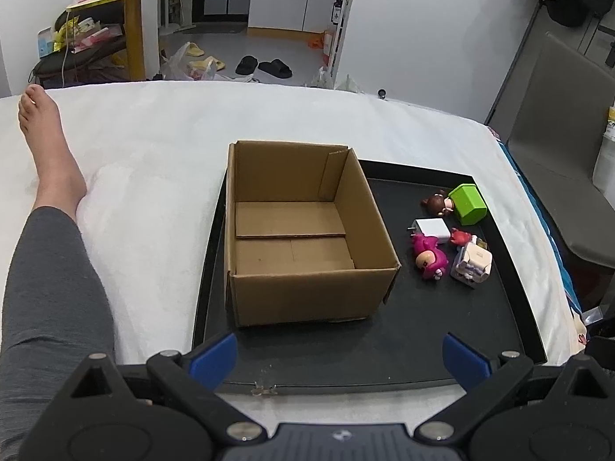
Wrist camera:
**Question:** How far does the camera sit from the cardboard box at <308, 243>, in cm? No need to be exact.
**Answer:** 42 centimetres

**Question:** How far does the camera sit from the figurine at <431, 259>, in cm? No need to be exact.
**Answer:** 41 centimetres

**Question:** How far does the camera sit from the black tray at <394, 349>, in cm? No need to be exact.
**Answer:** 36 centimetres

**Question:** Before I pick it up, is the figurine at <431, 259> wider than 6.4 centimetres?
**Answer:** no

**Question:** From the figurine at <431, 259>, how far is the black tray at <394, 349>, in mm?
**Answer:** 126 millimetres

